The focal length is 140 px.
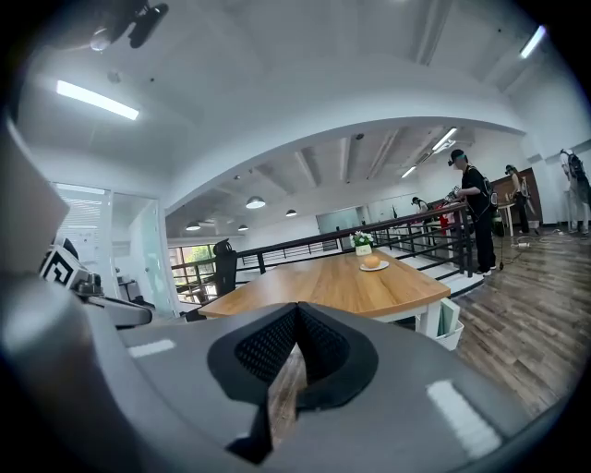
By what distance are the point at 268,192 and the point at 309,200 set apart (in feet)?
6.996

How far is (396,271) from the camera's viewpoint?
0.551 metres

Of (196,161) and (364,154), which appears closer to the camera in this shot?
(196,161)

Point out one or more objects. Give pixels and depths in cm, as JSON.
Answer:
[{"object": "small flower pot", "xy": [364, 243], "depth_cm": 103.3}, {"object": "bun", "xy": [371, 260], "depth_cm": 67.3}]

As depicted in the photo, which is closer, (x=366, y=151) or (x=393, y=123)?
(x=393, y=123)

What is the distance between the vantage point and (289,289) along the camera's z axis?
2.211ft

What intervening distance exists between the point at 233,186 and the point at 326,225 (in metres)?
4.752

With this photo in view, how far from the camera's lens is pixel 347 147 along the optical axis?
3.689 m

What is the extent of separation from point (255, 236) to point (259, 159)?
19.832 ft

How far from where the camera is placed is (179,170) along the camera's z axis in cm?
215.2

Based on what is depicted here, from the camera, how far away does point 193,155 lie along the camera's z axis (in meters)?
2.025

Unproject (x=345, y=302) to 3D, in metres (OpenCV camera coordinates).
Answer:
(0.163, 0.228, 0.425)

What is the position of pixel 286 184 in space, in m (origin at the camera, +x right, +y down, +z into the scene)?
(-0.470, -2.296, 6.158)

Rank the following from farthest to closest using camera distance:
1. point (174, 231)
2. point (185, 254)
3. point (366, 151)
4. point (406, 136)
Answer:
point (185, 254), point (174, 231), point (366, 151), point (406, 136)

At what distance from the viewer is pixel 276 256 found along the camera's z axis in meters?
7.577

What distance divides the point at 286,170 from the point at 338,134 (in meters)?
3.816

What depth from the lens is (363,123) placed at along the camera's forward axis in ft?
4.193

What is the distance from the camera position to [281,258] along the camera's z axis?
7.510 meters
